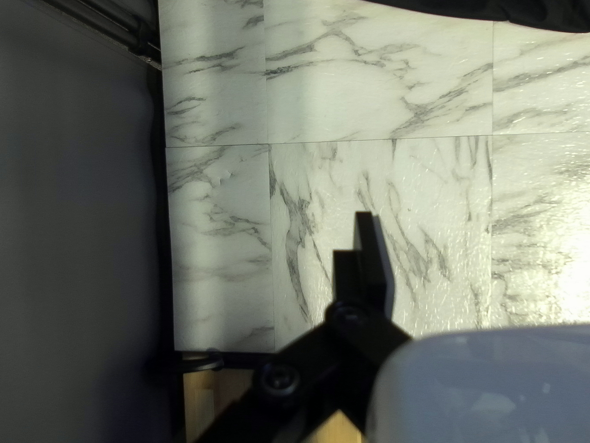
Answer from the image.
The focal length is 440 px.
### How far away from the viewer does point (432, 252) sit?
Roughly 60.8 centimeters.

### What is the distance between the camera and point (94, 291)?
Roughly 55.5 centimeters.

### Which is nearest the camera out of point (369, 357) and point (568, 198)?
Point (369, 357).

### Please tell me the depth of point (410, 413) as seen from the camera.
Roughly 6.4 centimeters.

